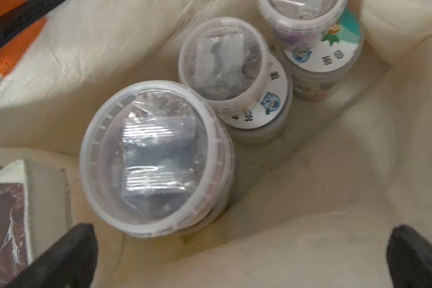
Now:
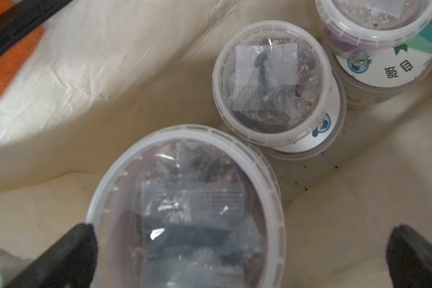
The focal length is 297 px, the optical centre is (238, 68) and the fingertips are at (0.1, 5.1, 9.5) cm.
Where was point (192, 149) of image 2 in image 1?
[159, 97]
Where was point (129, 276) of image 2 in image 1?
[112, 183]
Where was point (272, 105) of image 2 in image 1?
[224, 81]
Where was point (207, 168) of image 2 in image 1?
[169, 109]
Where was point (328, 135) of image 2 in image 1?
[278, 113]
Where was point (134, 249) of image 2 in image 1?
[116, 166]
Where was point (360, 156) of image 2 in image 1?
[314, 138]
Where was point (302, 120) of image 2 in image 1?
[246, 89]
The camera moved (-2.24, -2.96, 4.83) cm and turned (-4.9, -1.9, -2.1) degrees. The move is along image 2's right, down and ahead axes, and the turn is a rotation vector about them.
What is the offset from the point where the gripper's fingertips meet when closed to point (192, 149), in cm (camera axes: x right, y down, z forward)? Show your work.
In image 1: (159, 97)
Lens distortion: small
With the camera's turn undone = (159, 97) rotated by (4.9, 1.9, 2.1) degrees = (169, 69)
Parallax in y = 69 - 149 = -80 px
Pixels from centre = 69 - 68 = 1 px
Depth = (focal length * move down - pixels from centre * move ahead) / parallax = (297 * (-2.96) - 1 * 4.83) / (-80) = (-879.12 - 4.83) / (-80) = -883.95 / (-80) = 11.0 cm
Right of the camera ≈ -1.7 cm
Down from the camera ≈ 2.8 cm
Offset = (right, down, depth) - fingertips = (-1.7, 2.8, 11.0) - (0.1, 5.1, 9.5) = (-1.8, -2.3, 1.5) cm
If I closed now, would that point be between the fingertips? no
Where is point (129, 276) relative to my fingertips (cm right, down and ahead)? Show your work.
In image 1: (112, 183)
Lens distortion: small
With the camera's turn undone = (112, 183) rotated by (4.9, 1.9, 2.1) degrees = (123, 149)
Parallax in y = 149 - 276 = -127 px
Pixels from centre = 149 - 68 = 81 px
Depth = (focal length * move down - pixels from centre * move ahead) / parallax = (297 * (-2.96) - 81 * 4.83) / (-127) = (-879.12 - 391.23) / (-127) = -1270.35 / (-127) = 10.0 cm
Right of the camera ≈ -3.7 cm
Down from the camera ≈ 6.5 cm
Offset = (right, down, depth) - fingertips = (-3.7, 6.5, 10.0) - (0.1, 5.1, 9.5) = (-3.8, 1.4, 0.5) cm
If I closed now, would that point be between the fingertips? maybe
